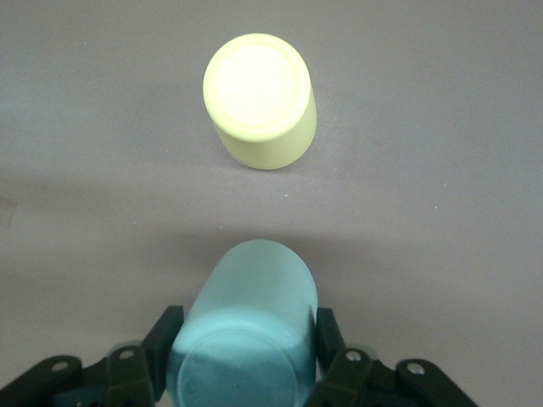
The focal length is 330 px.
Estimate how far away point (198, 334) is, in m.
0.12
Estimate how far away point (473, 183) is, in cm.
24.4
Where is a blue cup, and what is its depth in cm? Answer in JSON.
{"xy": [242, 352], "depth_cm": 11.9}
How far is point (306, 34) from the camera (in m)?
0.25
